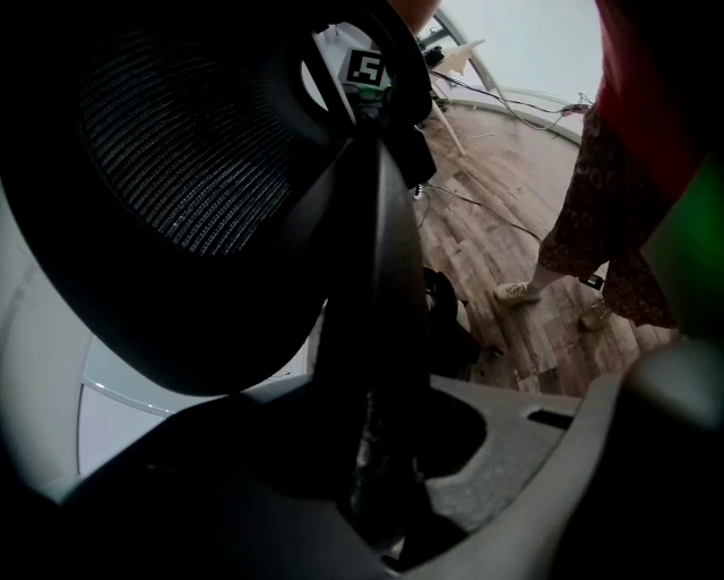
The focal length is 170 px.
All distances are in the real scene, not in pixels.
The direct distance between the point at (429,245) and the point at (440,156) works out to 3.5 feet.
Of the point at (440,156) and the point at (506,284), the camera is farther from the point at (440,156).
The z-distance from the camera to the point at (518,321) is 2.1 feet.
